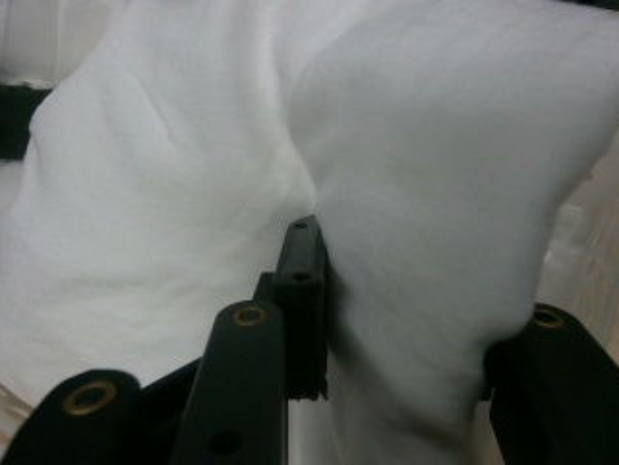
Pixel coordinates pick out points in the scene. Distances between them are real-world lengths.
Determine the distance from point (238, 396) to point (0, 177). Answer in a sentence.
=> Between point (238, 396) and point (0, 177), the distance is 16.6cm.
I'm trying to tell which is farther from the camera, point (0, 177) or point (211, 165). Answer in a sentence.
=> Given point (0, 177) and point (211, 165), the farther one from the lens is point (0, 177).
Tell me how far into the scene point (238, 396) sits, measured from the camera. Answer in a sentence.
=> Point (238, 396) sits 5.4cm from the camera.
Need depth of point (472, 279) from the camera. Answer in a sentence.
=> The distance from the camera to point (472, 279) is 6.7cm.
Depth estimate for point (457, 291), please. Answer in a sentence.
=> Measured from the camera, point (457, 291) is 6.9cm away.
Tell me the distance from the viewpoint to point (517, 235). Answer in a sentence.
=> Point (517, 235) sits 6.2cm from the camera.
